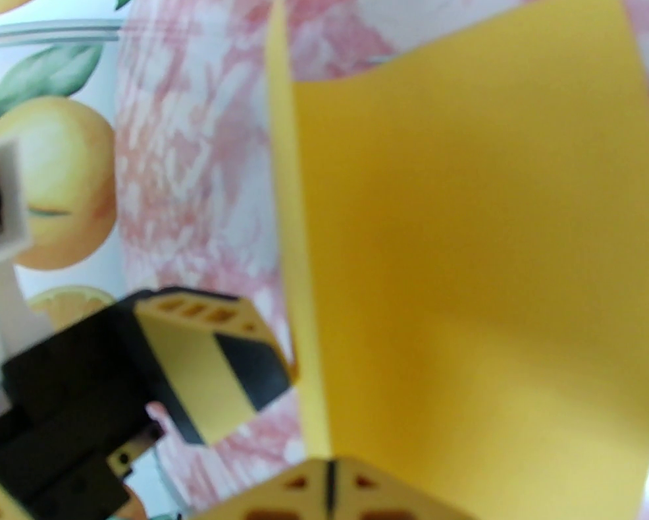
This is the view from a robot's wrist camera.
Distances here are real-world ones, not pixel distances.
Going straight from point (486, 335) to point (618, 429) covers 48 millimetres.
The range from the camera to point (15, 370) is 115 millimetres.
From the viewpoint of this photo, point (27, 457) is 108 millimetres away.
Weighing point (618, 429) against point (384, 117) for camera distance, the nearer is point (618, 429).
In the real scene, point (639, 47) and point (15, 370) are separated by 199 millimetres, point to point.
